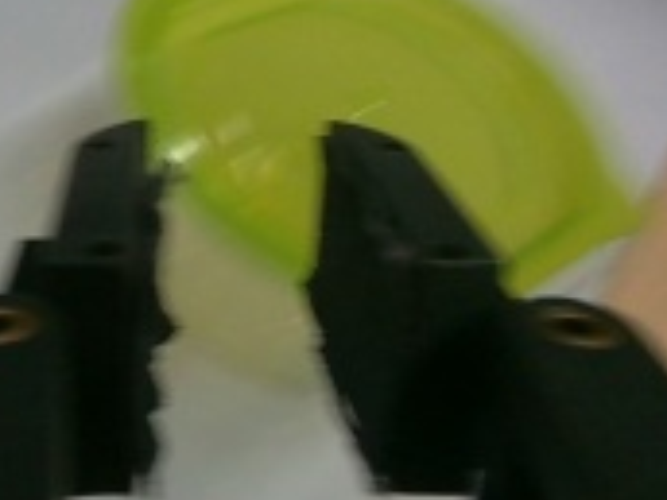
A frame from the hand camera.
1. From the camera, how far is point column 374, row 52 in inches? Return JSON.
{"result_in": 8}
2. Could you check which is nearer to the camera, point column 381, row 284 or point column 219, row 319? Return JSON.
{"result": "point column 381, row 284"}
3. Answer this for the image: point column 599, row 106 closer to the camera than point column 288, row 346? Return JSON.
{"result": false}
